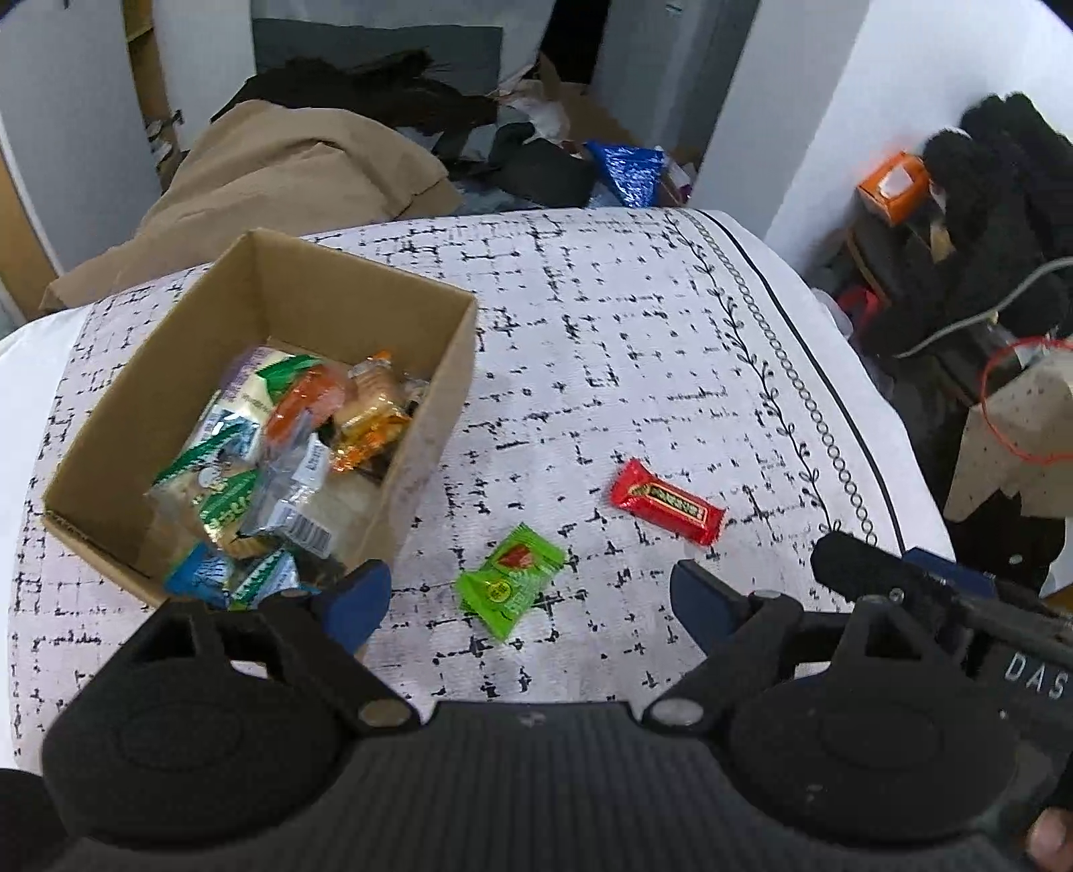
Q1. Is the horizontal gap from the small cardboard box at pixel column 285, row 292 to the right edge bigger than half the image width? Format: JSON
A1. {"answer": "yes"}

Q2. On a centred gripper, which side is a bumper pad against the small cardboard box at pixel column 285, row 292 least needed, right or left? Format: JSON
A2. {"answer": "right"}

